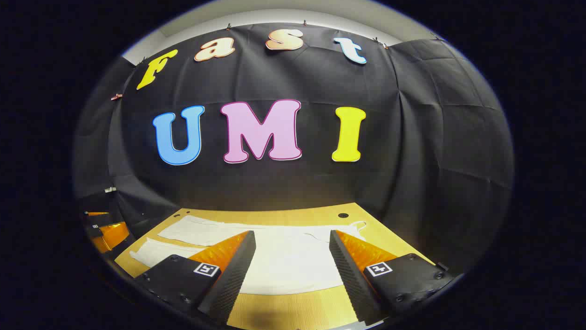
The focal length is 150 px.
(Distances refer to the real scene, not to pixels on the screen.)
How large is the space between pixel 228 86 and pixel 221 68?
0.471ft

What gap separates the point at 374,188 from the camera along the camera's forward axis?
79.1 centimetres

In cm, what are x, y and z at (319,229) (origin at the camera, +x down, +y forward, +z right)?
(30.7, 56.9, 11.4)

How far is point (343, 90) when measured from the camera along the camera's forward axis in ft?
2.074

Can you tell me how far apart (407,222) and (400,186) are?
291 mm

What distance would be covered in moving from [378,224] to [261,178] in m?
0.615

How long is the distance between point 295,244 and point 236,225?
295mm

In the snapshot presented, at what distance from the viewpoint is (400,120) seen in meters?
0.704

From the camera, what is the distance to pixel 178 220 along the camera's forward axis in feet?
1.854

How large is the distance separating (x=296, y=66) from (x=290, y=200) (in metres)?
0.778

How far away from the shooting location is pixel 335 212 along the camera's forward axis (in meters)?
0.722

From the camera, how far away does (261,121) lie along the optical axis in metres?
0.631

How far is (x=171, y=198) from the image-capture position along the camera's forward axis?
0.678 m

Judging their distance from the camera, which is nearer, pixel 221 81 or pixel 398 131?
pixel 221 81

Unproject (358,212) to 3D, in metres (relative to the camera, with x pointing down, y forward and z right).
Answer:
(0.282, 0.702, 0.351)

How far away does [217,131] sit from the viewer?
0.623 meters

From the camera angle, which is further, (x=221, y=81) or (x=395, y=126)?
(x=395, y=126)

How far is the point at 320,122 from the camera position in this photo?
2.181ft

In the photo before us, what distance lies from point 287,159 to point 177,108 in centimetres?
66.9

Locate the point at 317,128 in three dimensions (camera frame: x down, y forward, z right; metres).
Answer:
(-0.192, 0.668, 0.116)
